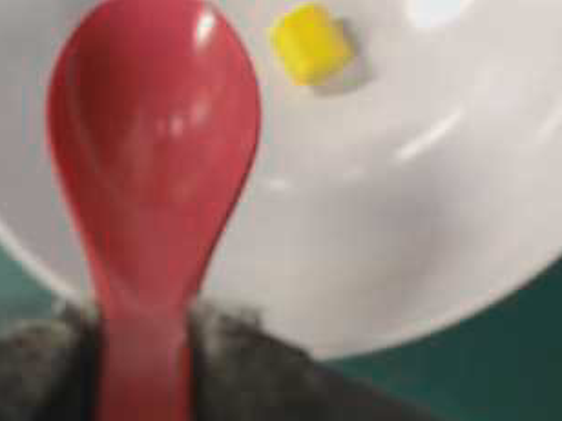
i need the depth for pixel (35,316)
Roughly 29.0 centimetres from the viewpoint.
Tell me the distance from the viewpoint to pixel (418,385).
27.7 centimetres.
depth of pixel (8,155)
It's roughly 24.0 centimetres from the lens.
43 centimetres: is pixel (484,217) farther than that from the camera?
Nope.
